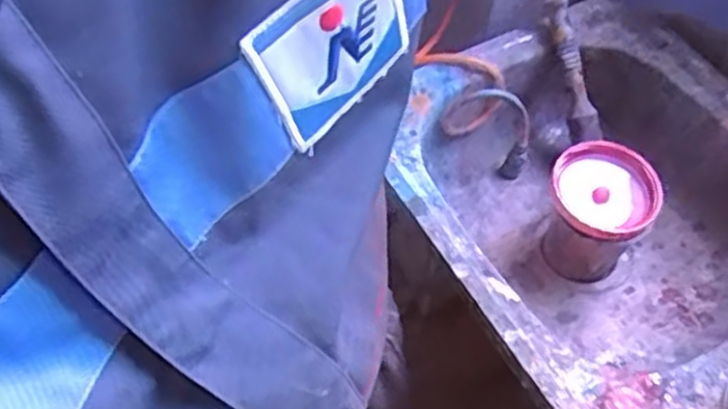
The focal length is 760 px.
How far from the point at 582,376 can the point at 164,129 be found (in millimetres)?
482

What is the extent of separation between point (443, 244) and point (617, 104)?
356 mm

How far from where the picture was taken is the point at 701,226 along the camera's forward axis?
2.791 feet

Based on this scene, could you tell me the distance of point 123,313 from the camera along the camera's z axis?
0.830 ft

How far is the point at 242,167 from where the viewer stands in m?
0.278

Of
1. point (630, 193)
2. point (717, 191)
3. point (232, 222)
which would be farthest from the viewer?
point (717, 191)

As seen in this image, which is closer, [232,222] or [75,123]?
[75,123]

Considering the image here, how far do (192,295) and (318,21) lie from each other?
0.109 meters

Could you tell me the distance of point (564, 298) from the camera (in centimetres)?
81.5

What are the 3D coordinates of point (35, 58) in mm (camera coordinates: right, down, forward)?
(-87, -39, 199)

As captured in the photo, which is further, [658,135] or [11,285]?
[658,135]

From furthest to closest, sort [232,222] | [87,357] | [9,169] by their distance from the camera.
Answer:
1. [232,222]
2. [87,357]
3. [9,169]

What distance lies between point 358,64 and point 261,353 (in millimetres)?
117

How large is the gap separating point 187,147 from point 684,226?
28.60 inches

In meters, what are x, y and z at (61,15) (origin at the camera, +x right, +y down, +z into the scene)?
(-0.081, -0.050, 0.201)

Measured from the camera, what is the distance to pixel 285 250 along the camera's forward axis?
305mm

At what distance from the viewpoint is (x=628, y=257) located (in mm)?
843

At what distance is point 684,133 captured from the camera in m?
0.855

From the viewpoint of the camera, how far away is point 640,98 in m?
0.887

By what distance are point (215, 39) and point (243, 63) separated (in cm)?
1.2

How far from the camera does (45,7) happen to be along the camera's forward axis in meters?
0.198

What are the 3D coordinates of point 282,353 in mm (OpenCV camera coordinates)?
(-32, 59, 300)

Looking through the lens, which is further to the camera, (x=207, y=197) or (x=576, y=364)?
(x=576, y=364)
